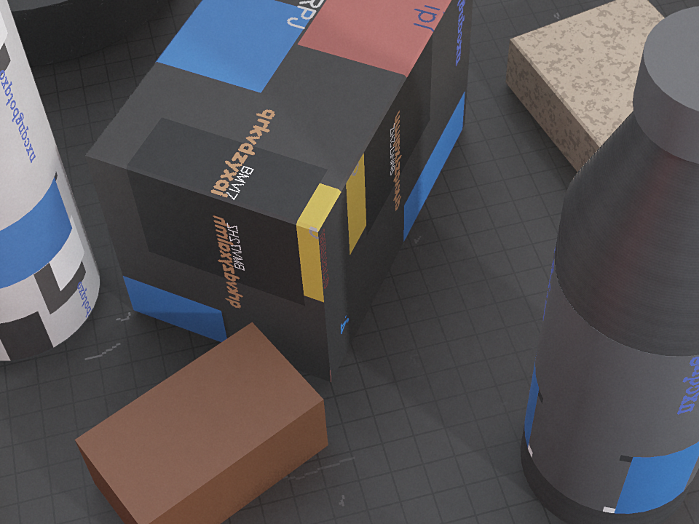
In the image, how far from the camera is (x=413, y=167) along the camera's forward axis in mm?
376

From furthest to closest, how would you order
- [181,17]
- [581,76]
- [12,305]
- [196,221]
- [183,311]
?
[181,17] → [581,76] → [183,311] → [12,305] → [196,221]

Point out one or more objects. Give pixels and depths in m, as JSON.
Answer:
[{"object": "block", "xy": [207, 436], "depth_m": 0.325}]

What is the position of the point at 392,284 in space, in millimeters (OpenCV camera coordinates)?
(14, 7, 387)

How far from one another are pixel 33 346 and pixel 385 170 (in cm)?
12.1

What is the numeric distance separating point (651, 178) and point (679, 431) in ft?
0.263

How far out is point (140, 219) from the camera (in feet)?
1.105

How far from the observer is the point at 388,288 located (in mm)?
386

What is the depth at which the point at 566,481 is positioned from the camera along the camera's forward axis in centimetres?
31.8

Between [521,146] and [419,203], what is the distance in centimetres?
4.8

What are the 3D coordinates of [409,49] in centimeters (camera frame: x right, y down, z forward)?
(1.7, -6.1, 34.3)

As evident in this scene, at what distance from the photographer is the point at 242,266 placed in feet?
1.093

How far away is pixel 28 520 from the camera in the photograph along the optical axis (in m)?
0.341

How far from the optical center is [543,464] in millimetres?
323

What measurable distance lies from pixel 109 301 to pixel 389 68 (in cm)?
12.2

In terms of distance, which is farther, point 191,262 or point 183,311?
point 183,311

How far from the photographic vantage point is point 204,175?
12.45 inches

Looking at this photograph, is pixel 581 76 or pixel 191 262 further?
pixel 581 76
